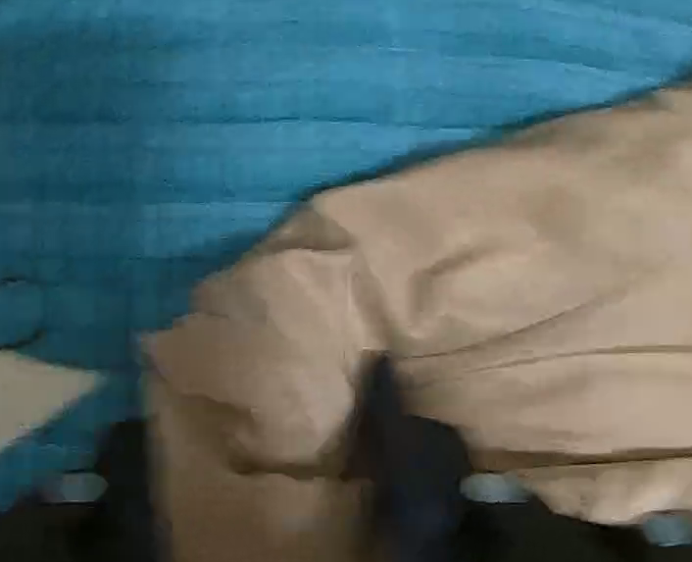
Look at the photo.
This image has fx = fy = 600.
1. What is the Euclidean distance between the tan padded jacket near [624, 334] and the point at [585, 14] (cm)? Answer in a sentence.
A string stretched from the tan padded jacket near [624, 334] to the point at [585, 14] would measure 8.5 centimetres.
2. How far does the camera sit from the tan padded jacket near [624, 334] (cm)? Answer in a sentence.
The tan padded jacket near [624, 334] has a depth from the camera of 12.4 centimetres.
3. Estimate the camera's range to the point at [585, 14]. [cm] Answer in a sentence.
Measured from the camera, the point at [585, 14] is 14.3 centimetres away.
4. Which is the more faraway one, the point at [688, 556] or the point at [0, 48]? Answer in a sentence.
Of the point at [688, 556] and the point at [0, 48], the camera is farther from the point at [0, 48].
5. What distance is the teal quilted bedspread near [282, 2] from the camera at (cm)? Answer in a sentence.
Judging by eye, the teal quilted bedspread near [282, 2] is 12.9 centimetres from the camera.
